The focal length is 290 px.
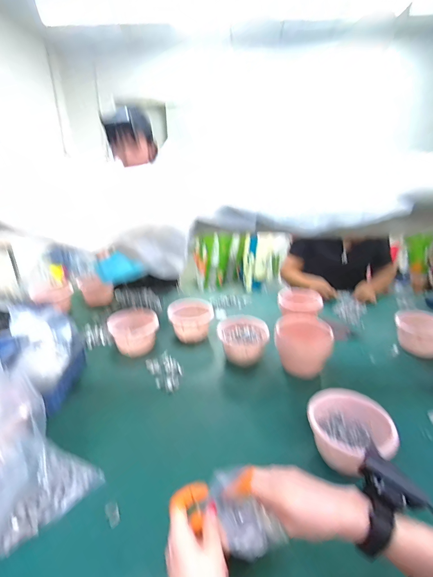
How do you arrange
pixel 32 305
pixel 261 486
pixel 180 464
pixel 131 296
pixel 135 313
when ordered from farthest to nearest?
pixel 131 296 > pixel 32 305 > pixel 135 313 > pixel 180 464 > pixel 261 486

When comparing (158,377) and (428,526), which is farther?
(158,377)

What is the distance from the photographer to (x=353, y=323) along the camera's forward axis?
113.0 centimetres

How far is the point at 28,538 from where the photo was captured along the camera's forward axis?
1.453 feet

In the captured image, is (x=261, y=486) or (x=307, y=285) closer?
(x=261, y=486)

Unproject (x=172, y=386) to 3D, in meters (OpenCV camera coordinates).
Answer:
(-0.118, 0.261, 0.774)

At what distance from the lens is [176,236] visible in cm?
43.0

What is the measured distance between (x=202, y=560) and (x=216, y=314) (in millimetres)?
898

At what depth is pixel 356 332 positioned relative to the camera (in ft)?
3.467

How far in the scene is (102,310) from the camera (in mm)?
1175

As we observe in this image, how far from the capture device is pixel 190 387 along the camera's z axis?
2.570ft

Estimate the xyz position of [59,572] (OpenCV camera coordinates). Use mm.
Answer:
(-232, 419, 431)

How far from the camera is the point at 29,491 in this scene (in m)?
0.479

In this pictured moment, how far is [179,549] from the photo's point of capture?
305mm

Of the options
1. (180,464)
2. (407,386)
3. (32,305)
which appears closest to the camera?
(180,464)

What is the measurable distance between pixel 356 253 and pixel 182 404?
4.084 feet

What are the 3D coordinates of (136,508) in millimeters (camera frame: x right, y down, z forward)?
(-142, 391, 519)

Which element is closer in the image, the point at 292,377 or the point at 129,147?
the point at 292,377

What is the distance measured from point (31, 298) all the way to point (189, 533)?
3.547 ft

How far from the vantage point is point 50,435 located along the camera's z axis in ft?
1.993

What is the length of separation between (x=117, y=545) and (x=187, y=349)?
0.573 meters

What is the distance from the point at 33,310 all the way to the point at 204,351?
2.067 ft

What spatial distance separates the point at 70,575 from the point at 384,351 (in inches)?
37.13
